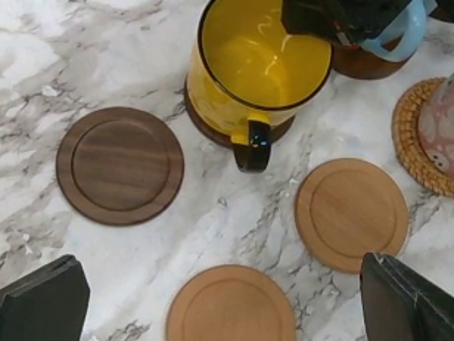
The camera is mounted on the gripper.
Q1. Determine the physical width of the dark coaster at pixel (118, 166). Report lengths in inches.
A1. I'd say 3.5 inches.

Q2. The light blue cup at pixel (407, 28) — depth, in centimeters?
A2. It's 37.8 centimeters away.

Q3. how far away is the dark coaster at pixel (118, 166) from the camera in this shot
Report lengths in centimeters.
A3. Roughly 41.4 centimeters from the viewpoint.

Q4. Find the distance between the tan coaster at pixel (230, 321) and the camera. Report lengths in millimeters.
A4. Depth: 400 millimeters.

